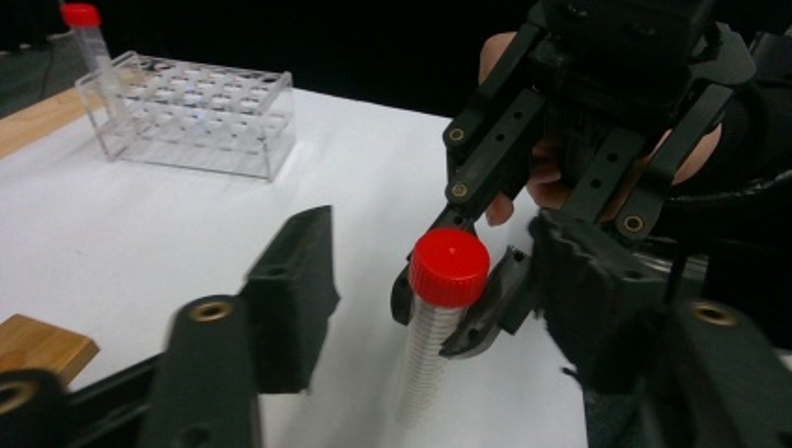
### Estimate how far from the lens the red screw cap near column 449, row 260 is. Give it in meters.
0.108 meters

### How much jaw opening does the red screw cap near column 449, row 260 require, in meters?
0.021 meters

